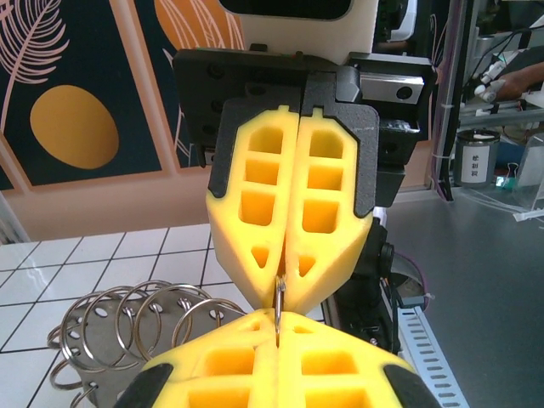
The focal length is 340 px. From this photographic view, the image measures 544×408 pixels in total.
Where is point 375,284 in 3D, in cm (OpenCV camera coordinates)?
(14.3, 10.7, 45.8)

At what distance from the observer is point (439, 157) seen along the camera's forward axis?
28.26 inches

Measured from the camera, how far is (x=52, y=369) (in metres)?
0.474

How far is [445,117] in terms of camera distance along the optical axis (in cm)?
67.1

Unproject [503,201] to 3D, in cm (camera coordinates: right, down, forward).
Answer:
(47.7, -1.0, 68.0)

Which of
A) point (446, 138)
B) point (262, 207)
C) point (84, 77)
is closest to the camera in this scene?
point (262, 207)

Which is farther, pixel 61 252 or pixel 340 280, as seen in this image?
pixel 61 252

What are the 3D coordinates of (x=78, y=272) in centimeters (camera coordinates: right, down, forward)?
(-37.4, 13.0, 65.1)

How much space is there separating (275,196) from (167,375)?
0.058 meters

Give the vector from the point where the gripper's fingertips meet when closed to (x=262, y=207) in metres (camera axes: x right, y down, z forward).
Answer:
(-0.004, -0.034, 0.013)

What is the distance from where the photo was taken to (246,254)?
0.096 meters

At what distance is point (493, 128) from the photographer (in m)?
1.030

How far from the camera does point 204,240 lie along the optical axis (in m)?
0.695

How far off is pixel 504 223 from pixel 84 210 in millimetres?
901

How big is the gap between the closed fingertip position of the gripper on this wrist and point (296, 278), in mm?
15

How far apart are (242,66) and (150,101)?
2.032 feet

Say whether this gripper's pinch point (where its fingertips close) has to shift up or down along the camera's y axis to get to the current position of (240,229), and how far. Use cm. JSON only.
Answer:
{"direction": "up", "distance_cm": 2.7}

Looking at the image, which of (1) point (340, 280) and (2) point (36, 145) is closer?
(1) point (340, 280)

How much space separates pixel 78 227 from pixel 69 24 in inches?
17.71

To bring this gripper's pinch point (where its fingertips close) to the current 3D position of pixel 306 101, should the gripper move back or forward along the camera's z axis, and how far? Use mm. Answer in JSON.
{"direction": "forward", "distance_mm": 22}

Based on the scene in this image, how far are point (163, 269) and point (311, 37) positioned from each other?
1.897ft

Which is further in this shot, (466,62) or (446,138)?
(446,138)

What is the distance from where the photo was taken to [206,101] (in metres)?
0.138

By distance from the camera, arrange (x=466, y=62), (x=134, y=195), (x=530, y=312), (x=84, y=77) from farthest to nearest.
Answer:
1. (x=134, y=195)
2. (x=84, y=77)
3. (x=466, y=62)
4. (x=530, y=312)

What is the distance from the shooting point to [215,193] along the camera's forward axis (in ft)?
0.337

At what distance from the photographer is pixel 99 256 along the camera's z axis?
68.9 centimetres

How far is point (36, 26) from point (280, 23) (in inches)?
27.15
